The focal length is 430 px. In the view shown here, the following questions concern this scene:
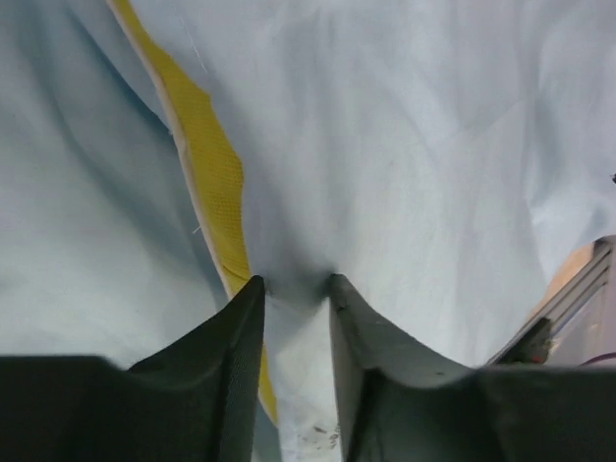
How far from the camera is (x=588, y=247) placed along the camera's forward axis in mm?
621

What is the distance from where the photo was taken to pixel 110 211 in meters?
0.191

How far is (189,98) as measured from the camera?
15.1 centimetres

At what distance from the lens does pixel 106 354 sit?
205 mm

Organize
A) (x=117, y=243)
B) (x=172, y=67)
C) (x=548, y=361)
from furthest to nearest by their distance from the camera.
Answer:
(x=548, y=361)
(x=117, y=243)
(x=172, y=67)

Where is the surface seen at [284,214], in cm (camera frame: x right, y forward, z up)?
(-0.9, 15.3, 0.6)

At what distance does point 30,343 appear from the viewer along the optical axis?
183 millimetres

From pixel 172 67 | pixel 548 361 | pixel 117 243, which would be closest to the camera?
pixel 172 67

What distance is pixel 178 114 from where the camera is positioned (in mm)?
153

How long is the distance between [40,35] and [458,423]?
7.59 inches

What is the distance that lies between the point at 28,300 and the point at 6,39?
10.4 cm

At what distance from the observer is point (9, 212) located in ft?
0.544

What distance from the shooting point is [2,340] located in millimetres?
175

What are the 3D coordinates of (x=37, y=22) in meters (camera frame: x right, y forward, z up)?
(-0.103, 0.157, 0.080)

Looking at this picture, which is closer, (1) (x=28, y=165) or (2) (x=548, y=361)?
(1) (x=28, y=165)

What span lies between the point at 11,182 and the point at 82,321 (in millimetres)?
70

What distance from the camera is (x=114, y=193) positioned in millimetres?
190

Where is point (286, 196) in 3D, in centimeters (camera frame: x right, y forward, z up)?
(-0.8, 15.4, 1.3)

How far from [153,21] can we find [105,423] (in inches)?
5.87

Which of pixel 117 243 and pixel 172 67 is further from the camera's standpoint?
pixel 117 243

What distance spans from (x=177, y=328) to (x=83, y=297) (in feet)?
0.174

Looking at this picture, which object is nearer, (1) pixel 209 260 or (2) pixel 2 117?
(2) pixel 2 117

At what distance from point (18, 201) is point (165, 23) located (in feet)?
0.305
